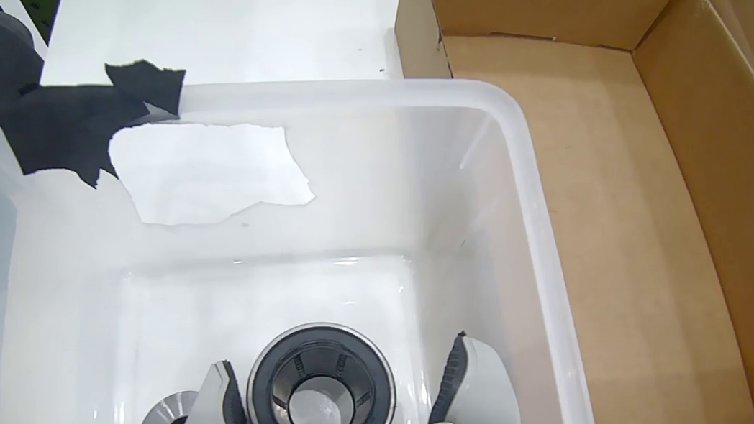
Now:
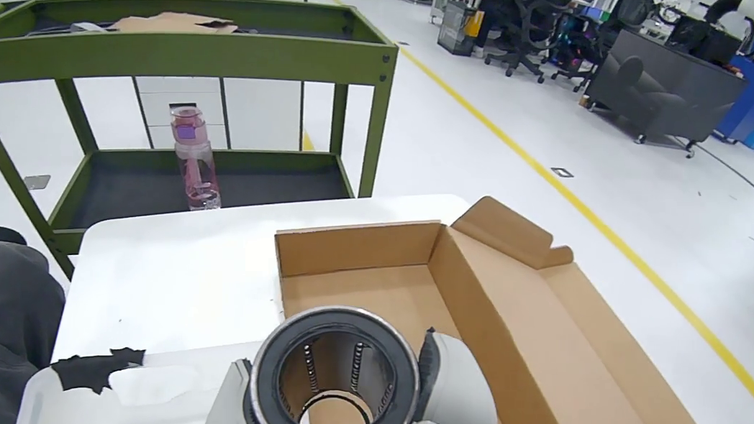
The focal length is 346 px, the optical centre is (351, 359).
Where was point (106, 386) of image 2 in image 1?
[105, 168]
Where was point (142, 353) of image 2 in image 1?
[177, 79]
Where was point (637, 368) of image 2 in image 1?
out of view
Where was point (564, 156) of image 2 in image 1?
out of view
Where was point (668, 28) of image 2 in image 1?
out of view
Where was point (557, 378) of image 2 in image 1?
out of view
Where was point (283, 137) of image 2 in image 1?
out of view
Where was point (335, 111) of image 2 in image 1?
out of view
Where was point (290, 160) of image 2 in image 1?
out of view
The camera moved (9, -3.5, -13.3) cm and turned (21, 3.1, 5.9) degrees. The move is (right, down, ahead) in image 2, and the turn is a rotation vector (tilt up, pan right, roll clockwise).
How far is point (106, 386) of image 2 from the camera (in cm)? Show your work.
Same point in image 1: (105, 168)
Lens distortion: too large to triangulate
Depth ≈ 27.1 cm
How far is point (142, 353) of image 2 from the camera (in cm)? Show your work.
Same point in image 1: (177, 79)
Lens distortion: too large to triangulate
Depth ≈ 25.6 cm
